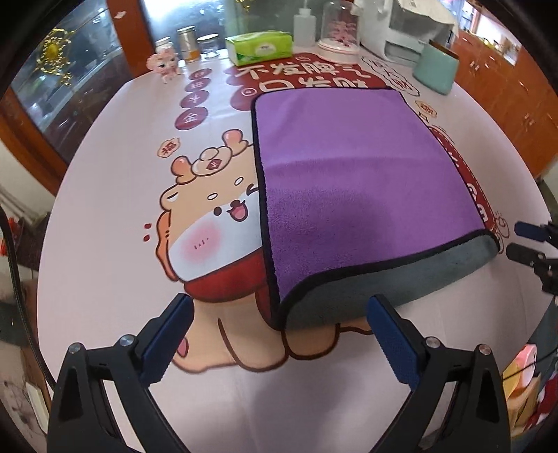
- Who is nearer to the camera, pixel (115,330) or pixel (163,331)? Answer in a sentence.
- Of pixel (115,330) and pixel (163,331), the shallower in depth is pixel (163,331).
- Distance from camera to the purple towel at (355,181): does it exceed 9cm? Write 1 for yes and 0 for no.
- 1
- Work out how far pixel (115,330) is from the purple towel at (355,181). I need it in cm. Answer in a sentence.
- The real-world distance between pixel (115,330) and the purple towel at (355,181) is approximately 29.7cm.
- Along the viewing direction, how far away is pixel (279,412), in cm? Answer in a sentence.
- By my estimate, pixel (279,412) is 13.2cm from the camera.
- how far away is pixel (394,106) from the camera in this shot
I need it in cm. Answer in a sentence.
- Pixel (394,106) appears at a camera distance of 27.8cm.
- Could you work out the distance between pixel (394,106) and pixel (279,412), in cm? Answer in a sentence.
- Pixel (394,106) and pixel (279,412) are 44.1cm apart.
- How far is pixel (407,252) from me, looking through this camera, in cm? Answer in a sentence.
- In camera coordinates, pixel (407,252) has a depth of 17.8cm.
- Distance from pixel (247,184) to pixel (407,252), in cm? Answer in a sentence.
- Going straight from pixel (407,252) to pixel (247,184) covers 17.5cm.
